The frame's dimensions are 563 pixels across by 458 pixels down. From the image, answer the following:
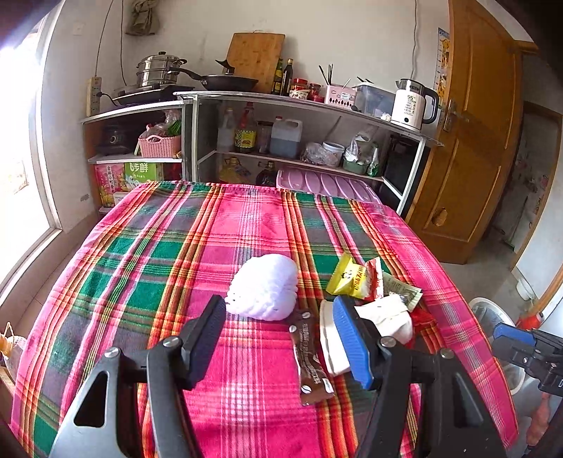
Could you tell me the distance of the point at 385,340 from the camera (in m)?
0.073

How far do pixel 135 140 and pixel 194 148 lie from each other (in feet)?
1.351

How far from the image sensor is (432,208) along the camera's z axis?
3.226 ft

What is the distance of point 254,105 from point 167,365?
49.19 inches

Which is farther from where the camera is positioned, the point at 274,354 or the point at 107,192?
the point at 107,192

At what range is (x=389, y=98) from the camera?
78.7cm

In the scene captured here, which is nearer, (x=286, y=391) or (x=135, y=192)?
(x=286, y=391)

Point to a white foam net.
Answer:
[262, 287]

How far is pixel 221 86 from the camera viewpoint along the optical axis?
0.758 meters

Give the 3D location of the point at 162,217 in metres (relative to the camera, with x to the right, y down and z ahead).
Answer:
(-0.183, -0.039, 0.305)

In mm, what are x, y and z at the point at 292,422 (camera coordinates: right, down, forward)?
(11, 134, 119)

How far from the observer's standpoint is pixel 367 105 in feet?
2.792

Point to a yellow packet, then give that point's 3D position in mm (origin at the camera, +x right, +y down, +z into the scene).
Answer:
[347, 277], at (77, 38, 231)

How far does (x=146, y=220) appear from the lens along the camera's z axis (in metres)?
0.292

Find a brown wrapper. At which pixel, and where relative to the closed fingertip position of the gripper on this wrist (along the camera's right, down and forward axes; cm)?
(311, 363), offset (2.8, 6.4, 2.6)

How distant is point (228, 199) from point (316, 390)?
0.331m

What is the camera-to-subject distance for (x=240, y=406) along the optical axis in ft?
0.409

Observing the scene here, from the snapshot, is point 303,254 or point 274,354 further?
point 303,254

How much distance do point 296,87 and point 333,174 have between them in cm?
55.0

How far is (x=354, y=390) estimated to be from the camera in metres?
0.143
